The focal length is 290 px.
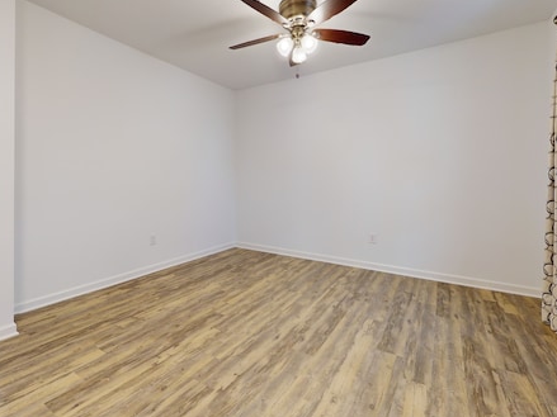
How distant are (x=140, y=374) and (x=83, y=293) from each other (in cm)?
157

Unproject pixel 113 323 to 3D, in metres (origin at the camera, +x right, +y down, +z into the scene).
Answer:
(-1.35, 0.94, 2.25)

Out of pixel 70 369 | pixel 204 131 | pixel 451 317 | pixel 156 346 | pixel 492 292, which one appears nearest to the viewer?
pixel 70 369

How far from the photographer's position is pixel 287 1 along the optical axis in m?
2.40

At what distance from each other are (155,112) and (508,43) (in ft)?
12.8

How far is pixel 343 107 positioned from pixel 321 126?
1.24ft

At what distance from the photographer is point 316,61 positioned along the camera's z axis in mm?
3777

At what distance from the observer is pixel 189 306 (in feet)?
8.67

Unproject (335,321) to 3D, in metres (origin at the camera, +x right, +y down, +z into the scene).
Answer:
(0.45, 0.95, 2.52)

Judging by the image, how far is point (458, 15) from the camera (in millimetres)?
2850

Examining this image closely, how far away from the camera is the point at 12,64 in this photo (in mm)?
1886

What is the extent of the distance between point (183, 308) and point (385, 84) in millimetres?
3511

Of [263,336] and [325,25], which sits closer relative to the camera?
[263,336]

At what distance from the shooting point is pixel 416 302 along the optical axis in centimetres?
299

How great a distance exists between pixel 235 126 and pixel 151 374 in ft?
13.4

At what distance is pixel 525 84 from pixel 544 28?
50cm

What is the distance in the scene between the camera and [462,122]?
135 inches

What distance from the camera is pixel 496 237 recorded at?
3361mm

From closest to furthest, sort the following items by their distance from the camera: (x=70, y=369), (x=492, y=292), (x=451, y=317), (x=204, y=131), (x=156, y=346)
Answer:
(x=70, y=369)
(x=156, y=346)
(x=451, y=317)
(x=492, y=292)
(x=204, y=131)

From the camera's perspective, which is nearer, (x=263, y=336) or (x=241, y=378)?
(x=241, y=378)

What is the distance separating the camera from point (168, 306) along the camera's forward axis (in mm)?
2620

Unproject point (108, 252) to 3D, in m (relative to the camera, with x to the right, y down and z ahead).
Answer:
(-1.89, 0.49, 3.03)

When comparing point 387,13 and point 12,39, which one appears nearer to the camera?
point 12,39
